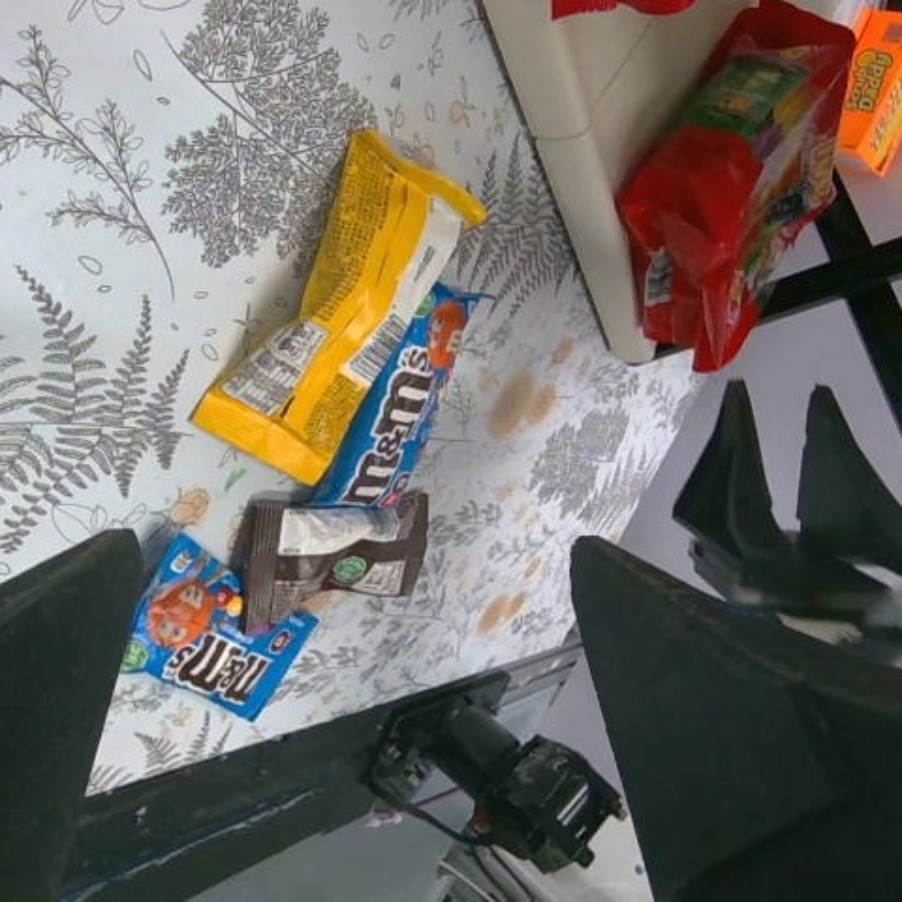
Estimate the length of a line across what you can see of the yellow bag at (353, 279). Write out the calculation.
Actual span ≈ 12.9 cm
Edge pixels: (246, 451), (423, 169)
Span in the image = √((423 − 246)² + (451 − 169)²) = 333 px
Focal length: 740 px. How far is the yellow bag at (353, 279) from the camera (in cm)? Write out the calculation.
Depth = focal length × actual span / span in the image = 740 × 12.9 / 333 = 28.7 cm
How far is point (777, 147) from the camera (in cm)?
36.6
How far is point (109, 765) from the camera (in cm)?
34.5
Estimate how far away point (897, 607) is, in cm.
25.9
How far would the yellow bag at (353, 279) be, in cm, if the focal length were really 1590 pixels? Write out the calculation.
Depth = focal length × actual span / span in the image = 1590 × 12.9 / 333 = 61.6 cm
